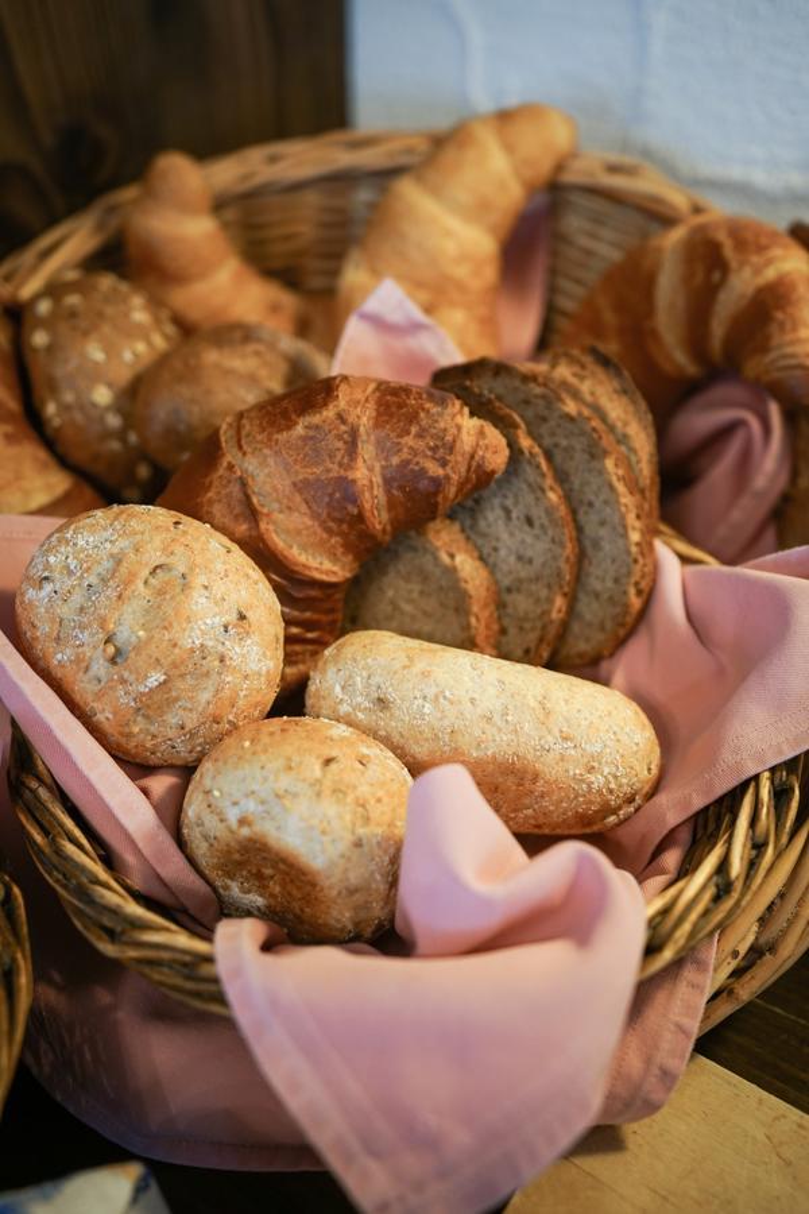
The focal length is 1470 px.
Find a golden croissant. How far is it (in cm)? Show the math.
Position in the image: (459, 221)
Opposite edges: (343, 319), (542, 105)
Size in pixels = √((542 − 343)² + (319 − 105)²) = 292 px
Actual size ≈ 13.4 cm
Depth = focal length × actual size ÷ size in pixels = 1470 × 13.4 ÷ 292 = 67.5 cm
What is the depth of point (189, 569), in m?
0.47
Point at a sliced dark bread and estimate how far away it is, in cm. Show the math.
Position in the image: (585, 497)
Opposite edges: (523, 364), (628, 629)
Size in pixels = √((628 − 523)² + (629 − 364)²) = 285 px
Actual size ≈ 10.6 cm
Depth = focal length × actual size ÷ size in pixels = 1470 × 10.6 ÷ 285 = 54.7 cm
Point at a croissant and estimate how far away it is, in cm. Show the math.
Position in the image: (332, 488)
Opposite edges: (235, 542), (469, 416)
Size in pixels = √((469 − 235)² + (542 − 416)²) = 266 px
Actual size ≈ 9.2 cm
Depth = focal length × actual size ÷ size in pixels = 1470 × 9.2 ÷ 266 = 50.8 cm
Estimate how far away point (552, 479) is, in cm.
53.9
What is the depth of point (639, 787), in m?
0.48
